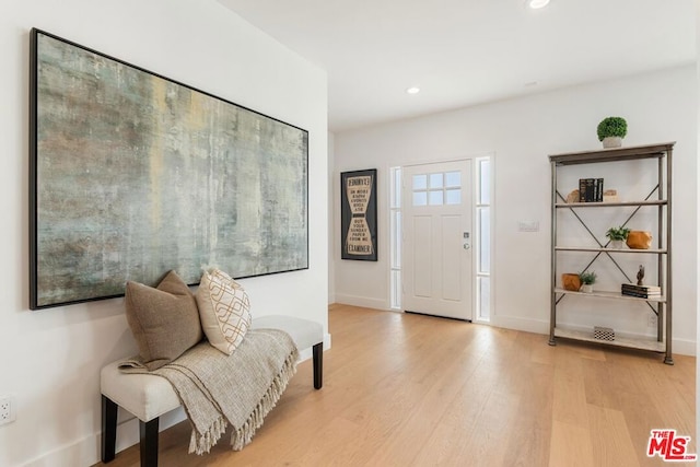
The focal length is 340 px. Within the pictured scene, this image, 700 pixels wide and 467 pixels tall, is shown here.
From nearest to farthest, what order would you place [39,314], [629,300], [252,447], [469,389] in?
[39,314], [252,447], [469,389], [629,300]

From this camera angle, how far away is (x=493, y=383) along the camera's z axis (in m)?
2.52

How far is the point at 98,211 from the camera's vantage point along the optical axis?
5.35ft

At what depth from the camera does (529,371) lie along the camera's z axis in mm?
2727

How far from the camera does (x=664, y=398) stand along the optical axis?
2.29m

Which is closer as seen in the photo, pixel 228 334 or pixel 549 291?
pixel 228 334

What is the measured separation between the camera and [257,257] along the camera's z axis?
2500 mm

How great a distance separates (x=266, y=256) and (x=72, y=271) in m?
1.20

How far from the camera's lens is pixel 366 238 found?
4.92 m

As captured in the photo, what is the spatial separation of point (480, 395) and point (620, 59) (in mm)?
3059

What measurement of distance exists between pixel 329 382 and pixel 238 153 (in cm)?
177

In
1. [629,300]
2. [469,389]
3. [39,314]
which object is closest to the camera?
[39,314]

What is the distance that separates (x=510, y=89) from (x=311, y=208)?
2462 mm

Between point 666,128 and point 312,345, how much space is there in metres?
3.72

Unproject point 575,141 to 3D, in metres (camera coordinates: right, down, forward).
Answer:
(2.33, -0.95, 3.53)

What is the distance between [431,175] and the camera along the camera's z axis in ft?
14.5

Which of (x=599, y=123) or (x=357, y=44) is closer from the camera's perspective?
(x=357, y=44)

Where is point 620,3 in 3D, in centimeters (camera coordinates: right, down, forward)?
(176, -149, 222)

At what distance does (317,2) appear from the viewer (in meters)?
2.24

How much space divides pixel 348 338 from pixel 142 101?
2.71 metres

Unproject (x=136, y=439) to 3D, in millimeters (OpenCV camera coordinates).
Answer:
(-1140, 1096, 1823)

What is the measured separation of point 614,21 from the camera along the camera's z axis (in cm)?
242

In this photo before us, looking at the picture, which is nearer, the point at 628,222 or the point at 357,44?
the point at 357,44
